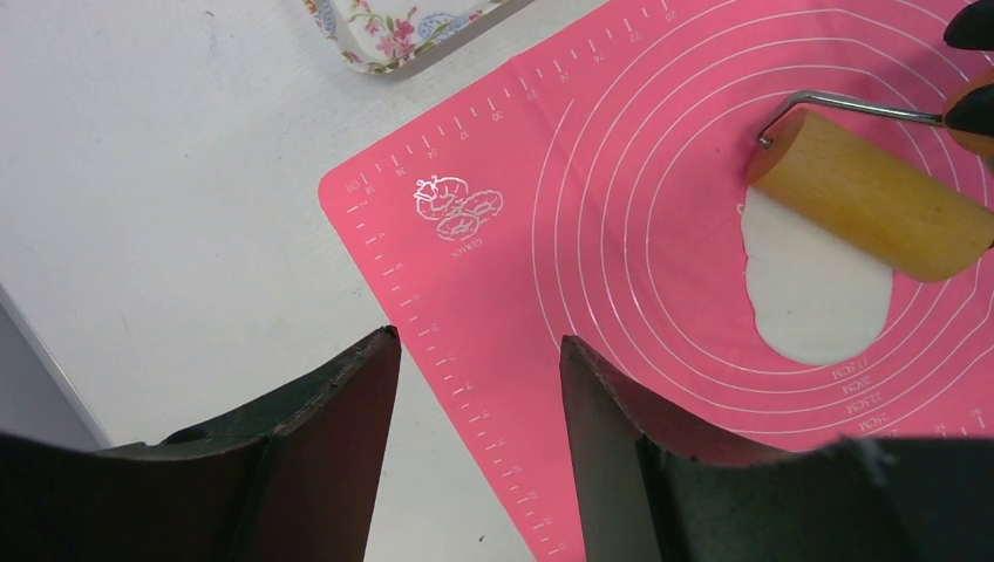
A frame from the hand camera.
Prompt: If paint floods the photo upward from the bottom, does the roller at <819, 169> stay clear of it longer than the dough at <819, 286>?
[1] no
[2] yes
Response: 2

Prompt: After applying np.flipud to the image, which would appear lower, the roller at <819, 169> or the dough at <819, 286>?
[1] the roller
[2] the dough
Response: 1

